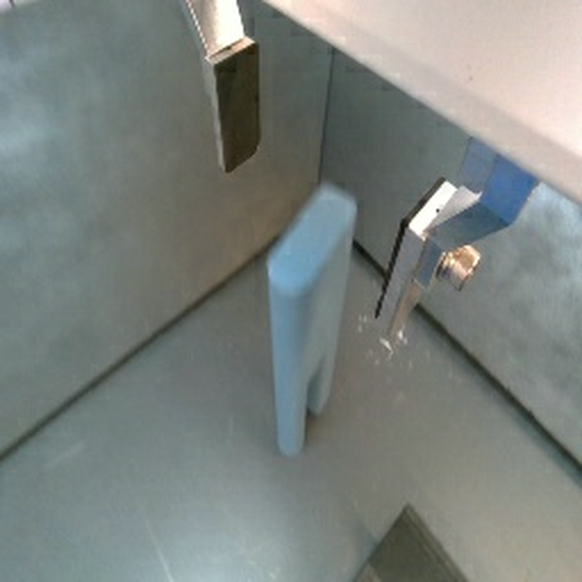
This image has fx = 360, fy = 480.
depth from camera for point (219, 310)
Its depth is about 33 centimeters.

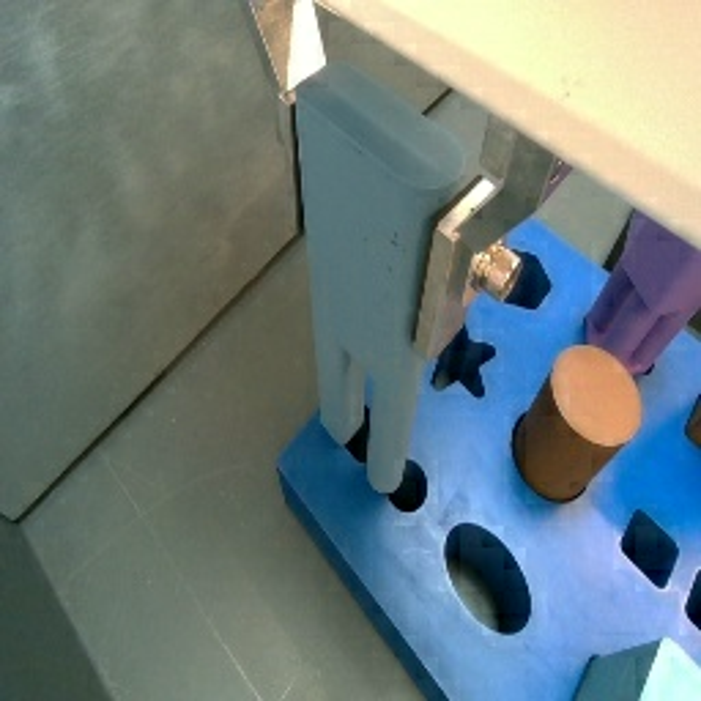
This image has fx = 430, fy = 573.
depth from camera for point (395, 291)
Its depth is about 15 centimeters.

